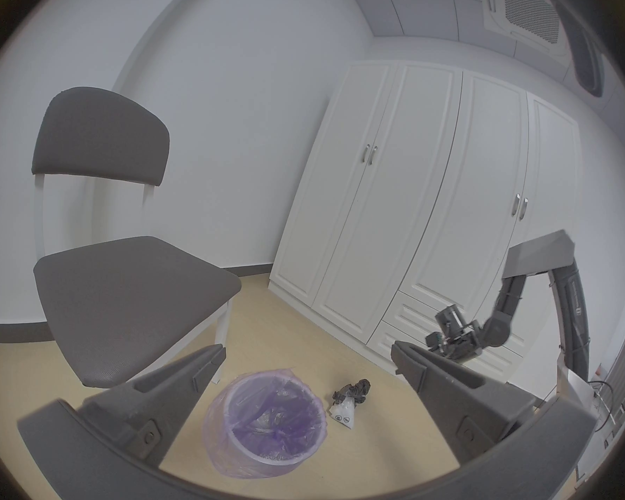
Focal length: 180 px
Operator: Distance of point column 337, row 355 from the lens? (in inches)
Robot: 35.1
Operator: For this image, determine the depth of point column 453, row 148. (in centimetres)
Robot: 68.0
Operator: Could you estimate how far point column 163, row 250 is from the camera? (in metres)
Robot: 0.400
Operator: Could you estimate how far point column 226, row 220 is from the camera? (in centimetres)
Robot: 105.2
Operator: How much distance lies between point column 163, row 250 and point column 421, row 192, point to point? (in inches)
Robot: 41.1
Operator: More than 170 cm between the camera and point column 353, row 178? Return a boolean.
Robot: False
